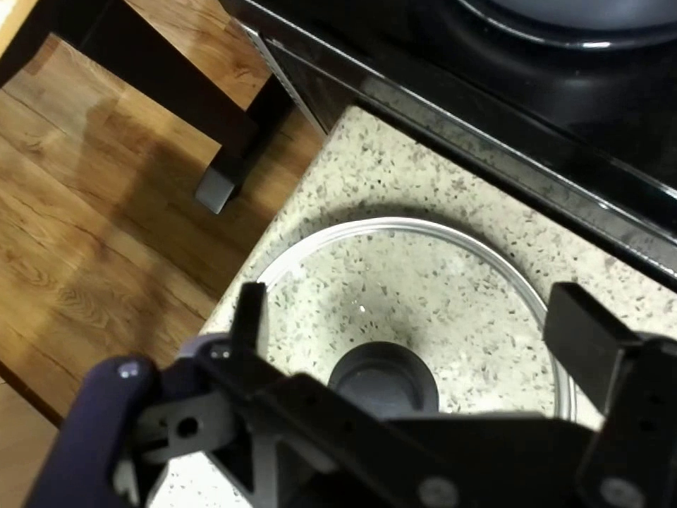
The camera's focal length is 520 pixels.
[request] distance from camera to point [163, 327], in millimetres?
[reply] 1254 mm
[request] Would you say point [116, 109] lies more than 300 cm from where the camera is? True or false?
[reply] false
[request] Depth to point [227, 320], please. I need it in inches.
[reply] 12.6 in
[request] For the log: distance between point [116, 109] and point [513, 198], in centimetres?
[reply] 128.0 cm
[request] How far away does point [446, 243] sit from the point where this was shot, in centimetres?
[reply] 29.7 cm
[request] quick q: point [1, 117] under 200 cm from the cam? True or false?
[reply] true
